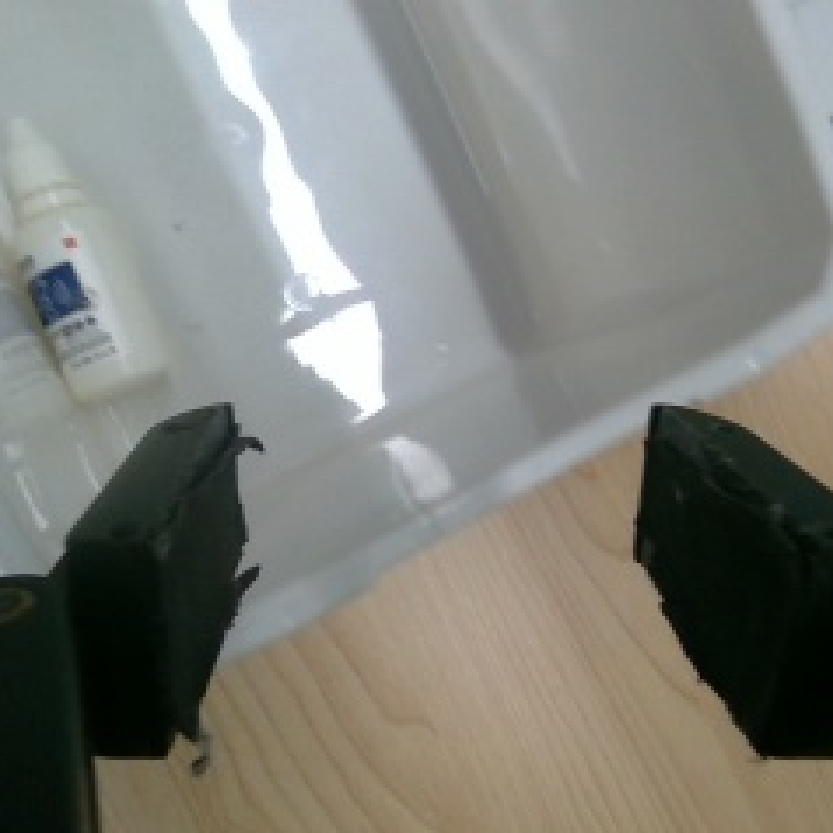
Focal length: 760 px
Input: I'm wondering whether the small white bottle at (75, 260) is less wide than 20 millimeters.
1. No
2. Yes
Output: 1.
Input: How far is the small white bottle at (75, 260) from where the picture was taken?
1. 239 millimeters
2. 614 millimeters
3. 383 millimeters
Output: 1.
Input: Length of the small white bottle at (75, 260) (longest side)?
1. 89 millimeters
2. 58 millimeters
Output: 1.
